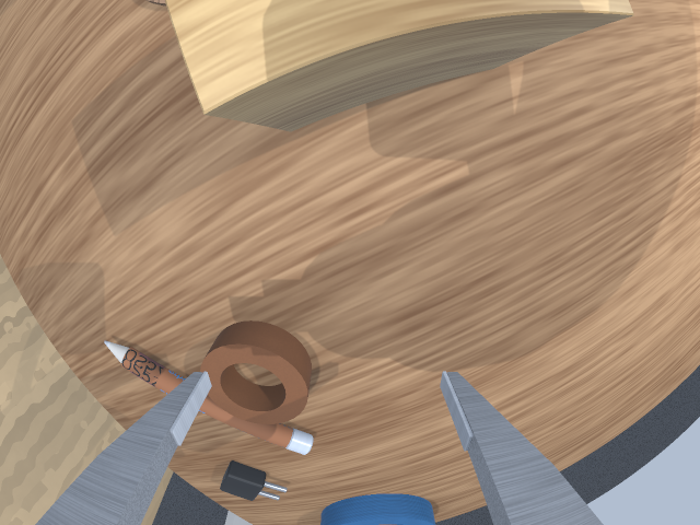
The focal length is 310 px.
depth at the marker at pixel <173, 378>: 0.145 m
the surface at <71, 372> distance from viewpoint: 0.380 m
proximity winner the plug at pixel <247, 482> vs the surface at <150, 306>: the surface at <150, 306>
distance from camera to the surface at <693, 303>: 0.146 m
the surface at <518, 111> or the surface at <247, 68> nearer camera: the surface at <247, 68>
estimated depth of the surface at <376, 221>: 0.123 m
